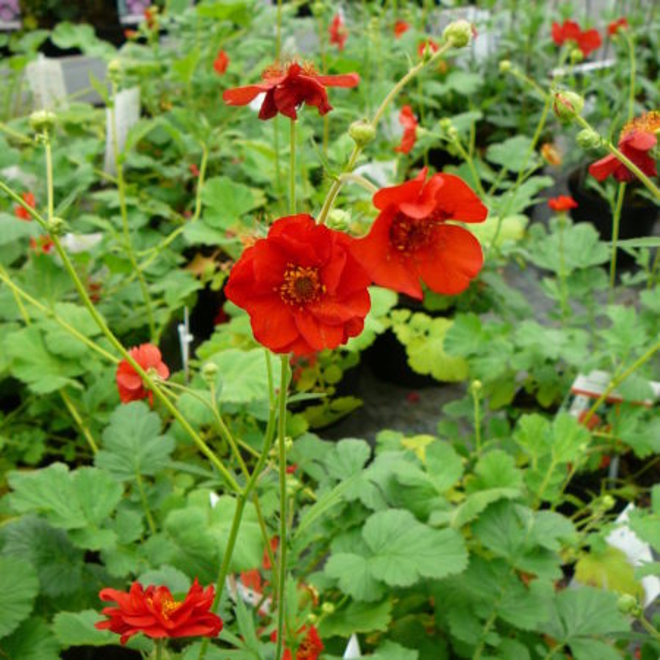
Depth of the thin flower stem at [123, 219] from the viewer? Answer: 63.8 cm
Check whether the width of the red flower at [301, 288] is under 8.3 cm. Answer yes or no. Answer: yes
Width across the flower center at [409, 233], please. Answer: 1.3 cm
the green leaf at [134, 443] vs the plastic plant tag at [122, 123], which is further away Answer: the plastic plant tag
Calculate the distance from the flower center at [409, 233] to the green leaf at [134, 443]. Answer: 20.6 cm
